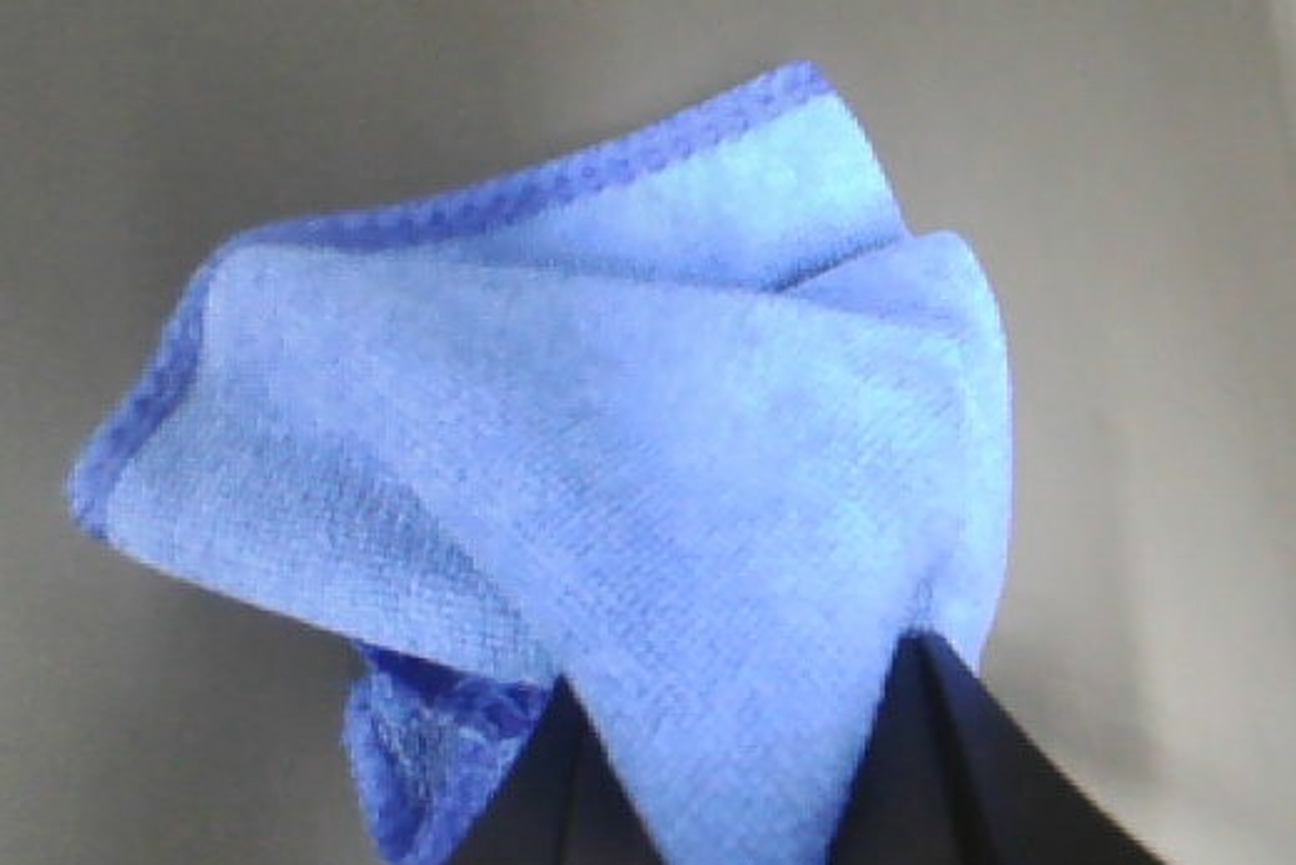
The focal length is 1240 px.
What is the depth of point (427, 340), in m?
0.125
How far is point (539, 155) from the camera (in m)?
0.186
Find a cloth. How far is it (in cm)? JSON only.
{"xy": [584, 415], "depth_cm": 11.4}
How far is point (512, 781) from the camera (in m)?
0.088
